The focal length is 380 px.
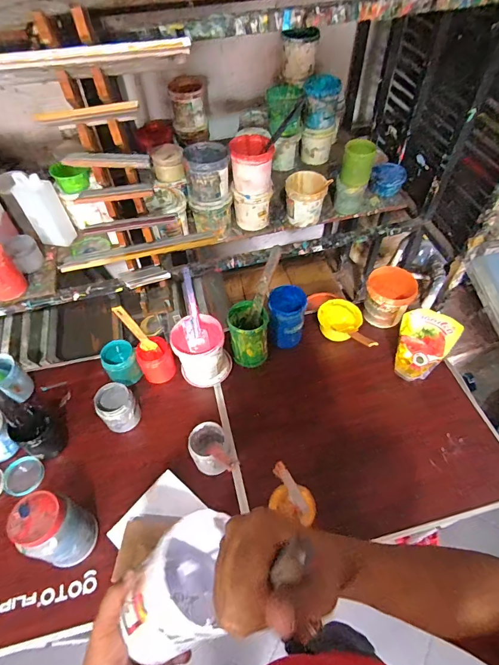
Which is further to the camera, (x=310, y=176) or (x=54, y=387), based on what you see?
(x=310, y=176)

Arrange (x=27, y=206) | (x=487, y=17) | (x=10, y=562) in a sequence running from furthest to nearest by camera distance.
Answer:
(x=27, y=206)
(x=487, y=17)
(x=10, y=562)

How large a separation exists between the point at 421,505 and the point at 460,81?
1.045 m

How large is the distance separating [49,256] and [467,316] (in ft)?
5.766

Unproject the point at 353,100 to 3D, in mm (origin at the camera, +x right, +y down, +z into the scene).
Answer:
(398, -891, 1455)

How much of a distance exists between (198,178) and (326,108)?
558 millimetres

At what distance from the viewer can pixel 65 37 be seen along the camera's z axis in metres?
0.643

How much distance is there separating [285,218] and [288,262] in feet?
2.270

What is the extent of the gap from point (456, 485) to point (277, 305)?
0.555 meters

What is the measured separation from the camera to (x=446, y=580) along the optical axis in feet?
0.995

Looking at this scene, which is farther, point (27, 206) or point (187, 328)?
point (27, 206)

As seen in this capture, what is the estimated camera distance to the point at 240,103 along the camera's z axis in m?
1.427

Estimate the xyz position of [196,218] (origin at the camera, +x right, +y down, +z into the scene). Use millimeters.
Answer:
(-156, -333, 1105)

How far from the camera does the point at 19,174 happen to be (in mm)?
1012

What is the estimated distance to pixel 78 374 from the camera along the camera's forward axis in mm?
990

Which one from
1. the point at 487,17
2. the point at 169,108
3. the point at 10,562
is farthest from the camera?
the point at 169,108

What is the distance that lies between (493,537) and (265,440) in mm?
1034

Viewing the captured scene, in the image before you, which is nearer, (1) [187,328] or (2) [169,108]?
(1) [187,328]

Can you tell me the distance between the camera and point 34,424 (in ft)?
2.696

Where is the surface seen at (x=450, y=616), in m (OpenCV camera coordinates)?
(0.157, 0.222, 0.295)

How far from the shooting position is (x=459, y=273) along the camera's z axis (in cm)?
110.0

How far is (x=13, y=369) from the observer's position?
89.0cm

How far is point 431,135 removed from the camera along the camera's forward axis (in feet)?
3.694
